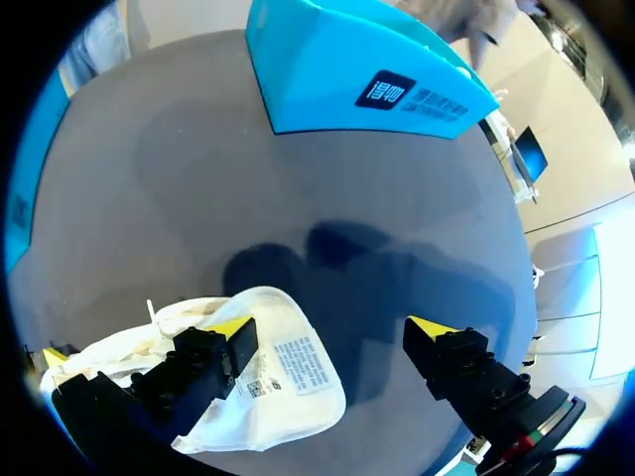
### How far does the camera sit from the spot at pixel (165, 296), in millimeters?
126 millimeters

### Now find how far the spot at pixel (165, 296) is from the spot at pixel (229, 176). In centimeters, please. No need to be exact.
12 centimeters

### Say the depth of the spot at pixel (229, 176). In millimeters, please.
166 millimeters

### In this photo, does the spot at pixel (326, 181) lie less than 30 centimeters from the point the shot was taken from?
yes

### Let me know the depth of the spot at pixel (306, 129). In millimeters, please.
201 millimeters

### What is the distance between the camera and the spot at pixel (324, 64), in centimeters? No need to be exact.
12 centimeters

